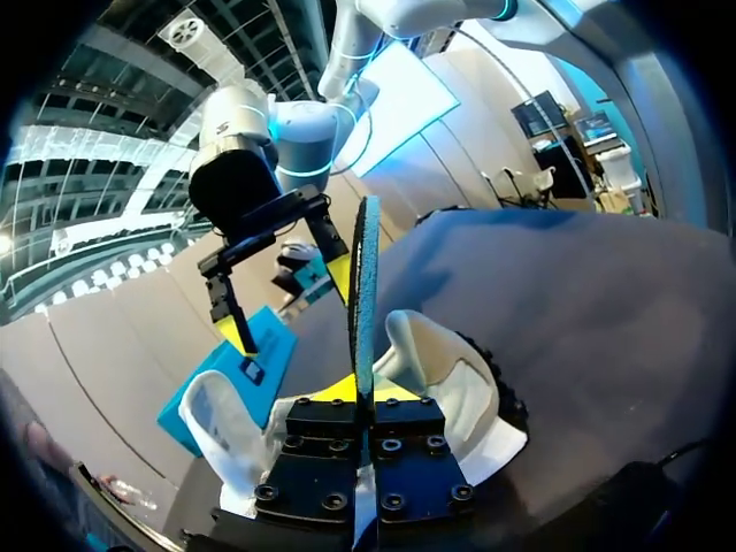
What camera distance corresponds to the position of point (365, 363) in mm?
85

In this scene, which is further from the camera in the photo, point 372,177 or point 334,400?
point 372,177

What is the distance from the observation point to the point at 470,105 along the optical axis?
1657 millimetres

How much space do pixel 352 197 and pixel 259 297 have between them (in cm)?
144.6

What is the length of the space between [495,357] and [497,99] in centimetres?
259.6

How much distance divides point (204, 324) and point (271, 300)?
2.654 feet

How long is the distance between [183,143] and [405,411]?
524.1 cm

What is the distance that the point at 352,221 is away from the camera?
219.7 centimetres

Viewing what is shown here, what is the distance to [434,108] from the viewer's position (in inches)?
50.47

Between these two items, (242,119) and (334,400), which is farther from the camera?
(242,119)

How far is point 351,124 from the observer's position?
1.505ft

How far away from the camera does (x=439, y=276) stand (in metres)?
0.434

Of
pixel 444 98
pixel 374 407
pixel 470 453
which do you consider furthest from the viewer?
pixel 444 98

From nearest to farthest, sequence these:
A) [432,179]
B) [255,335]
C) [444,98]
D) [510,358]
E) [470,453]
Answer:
[470,453] → [510,358] → [255,335] → [444,98] → [432,179]

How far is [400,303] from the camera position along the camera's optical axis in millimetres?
451

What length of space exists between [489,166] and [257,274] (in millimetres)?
2581

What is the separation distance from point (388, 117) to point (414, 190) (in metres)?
0.700

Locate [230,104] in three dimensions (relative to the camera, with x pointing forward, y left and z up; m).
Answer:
(0.212, 0.172, 0.226)

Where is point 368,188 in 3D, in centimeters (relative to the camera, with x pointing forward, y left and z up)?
(205.2, -2.3, 83.4)

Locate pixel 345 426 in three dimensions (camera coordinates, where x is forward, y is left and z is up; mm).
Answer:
(68, 7, -46)

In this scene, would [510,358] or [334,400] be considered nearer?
[334,400]

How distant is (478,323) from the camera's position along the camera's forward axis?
10.11 inches

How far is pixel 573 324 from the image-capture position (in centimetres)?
15.6
